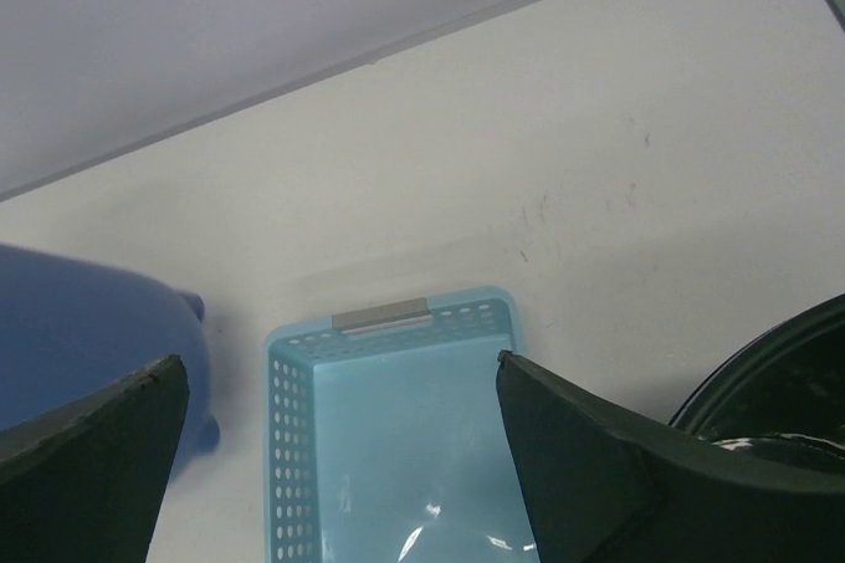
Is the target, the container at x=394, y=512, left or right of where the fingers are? right
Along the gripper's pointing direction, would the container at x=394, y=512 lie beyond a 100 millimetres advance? nope
